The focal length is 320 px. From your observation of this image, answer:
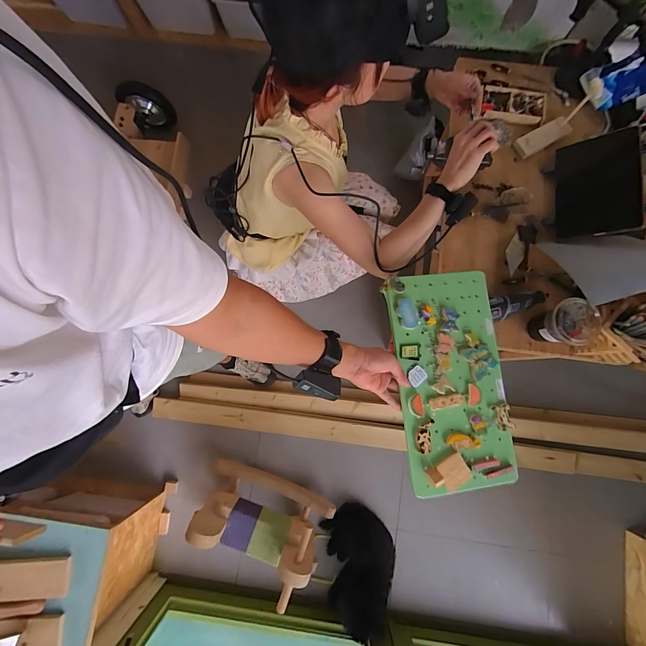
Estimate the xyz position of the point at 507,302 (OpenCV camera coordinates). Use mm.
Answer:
(423, -47, 741)

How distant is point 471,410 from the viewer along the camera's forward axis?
1.955 ft

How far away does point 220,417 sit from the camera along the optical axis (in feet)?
4.370

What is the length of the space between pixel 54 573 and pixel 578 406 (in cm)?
183.8

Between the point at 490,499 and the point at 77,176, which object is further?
the point at 490,499

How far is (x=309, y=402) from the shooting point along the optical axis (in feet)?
4.379

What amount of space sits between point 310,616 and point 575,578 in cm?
109.0

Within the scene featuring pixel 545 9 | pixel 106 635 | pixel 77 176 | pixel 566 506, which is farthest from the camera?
pixel 566 506

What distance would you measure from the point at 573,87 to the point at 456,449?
1042mm

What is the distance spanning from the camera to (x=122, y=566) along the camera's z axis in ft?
3.511

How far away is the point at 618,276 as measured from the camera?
2.418 feet

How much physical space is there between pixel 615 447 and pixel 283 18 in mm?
1751

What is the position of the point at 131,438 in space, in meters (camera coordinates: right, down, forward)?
(-0.794, 0.478, 1.335)

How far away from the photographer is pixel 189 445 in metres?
1.347

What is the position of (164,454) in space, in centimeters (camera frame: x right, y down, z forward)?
(-66.0, 54.7, 134.3)

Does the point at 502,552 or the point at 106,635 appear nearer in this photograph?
the point at 106,635

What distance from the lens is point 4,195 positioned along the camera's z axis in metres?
0.126

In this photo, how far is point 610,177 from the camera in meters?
0.761

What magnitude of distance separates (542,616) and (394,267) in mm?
1551

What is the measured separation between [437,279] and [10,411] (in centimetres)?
61.1

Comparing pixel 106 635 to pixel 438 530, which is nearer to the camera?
pixel 106 635

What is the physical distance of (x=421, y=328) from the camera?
60.0 centimetres

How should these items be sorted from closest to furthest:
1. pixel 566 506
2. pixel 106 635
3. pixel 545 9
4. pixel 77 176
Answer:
pixel 77 176 < pixel 106 635 < pixel 545 9 < pixel 566 506
